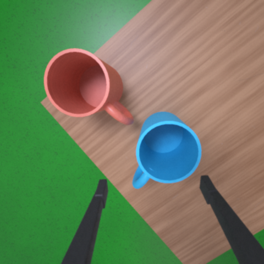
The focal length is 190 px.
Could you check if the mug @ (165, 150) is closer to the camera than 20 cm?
no
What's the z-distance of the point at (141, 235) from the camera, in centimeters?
33.3
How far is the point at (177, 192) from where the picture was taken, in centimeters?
31.0
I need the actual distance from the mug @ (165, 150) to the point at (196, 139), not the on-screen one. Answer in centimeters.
10.8
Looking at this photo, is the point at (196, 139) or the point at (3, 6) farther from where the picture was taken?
point at (3, 6)
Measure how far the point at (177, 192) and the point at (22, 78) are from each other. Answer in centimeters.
30.2
